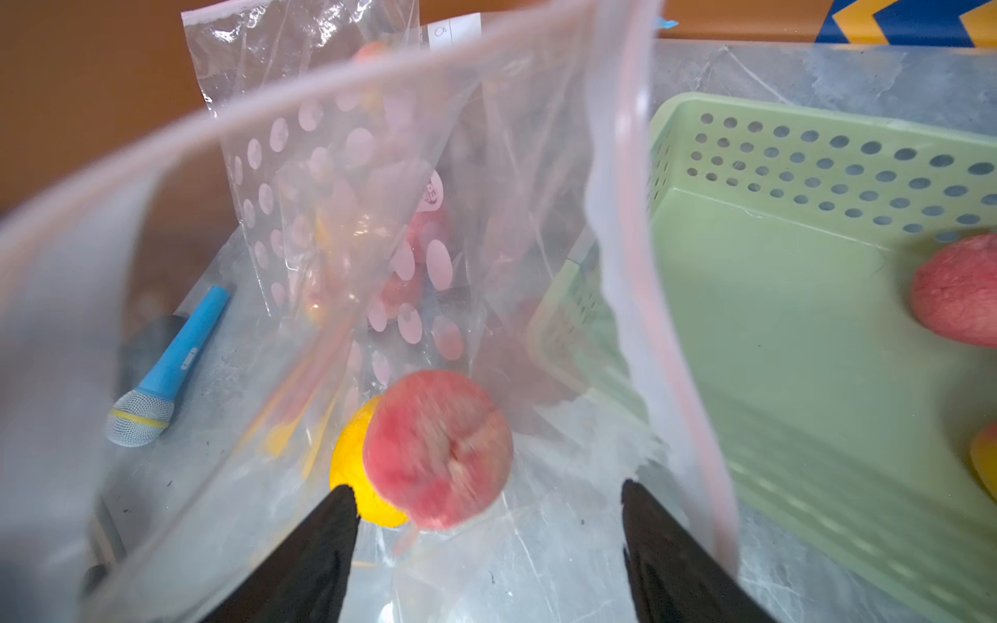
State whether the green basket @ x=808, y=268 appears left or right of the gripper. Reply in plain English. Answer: My answer: right.
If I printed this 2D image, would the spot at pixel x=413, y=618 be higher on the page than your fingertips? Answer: No.
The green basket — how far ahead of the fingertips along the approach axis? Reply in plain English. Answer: Estimated 6.8 inches.
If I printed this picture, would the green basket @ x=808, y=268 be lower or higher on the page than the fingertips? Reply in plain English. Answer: In the picture, the green basket @ x=808, y=268 appears higher than the fingertips.
